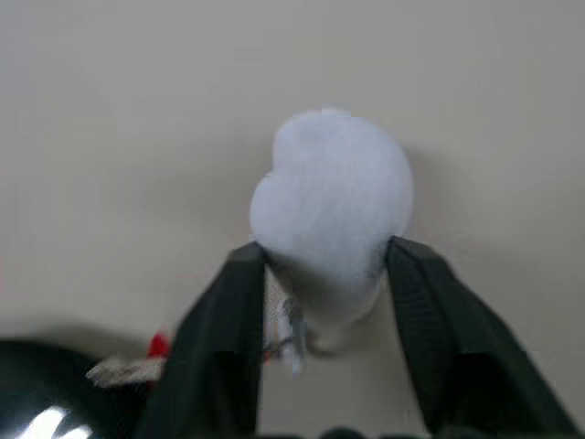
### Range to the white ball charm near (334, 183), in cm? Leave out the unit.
8.8

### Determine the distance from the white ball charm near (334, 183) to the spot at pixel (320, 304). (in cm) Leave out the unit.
3.1

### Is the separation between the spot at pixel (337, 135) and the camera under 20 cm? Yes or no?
Yes.

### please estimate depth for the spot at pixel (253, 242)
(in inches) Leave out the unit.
3.6

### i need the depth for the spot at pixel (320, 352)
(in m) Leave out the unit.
0.117

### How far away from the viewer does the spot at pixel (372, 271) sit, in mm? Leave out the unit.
90

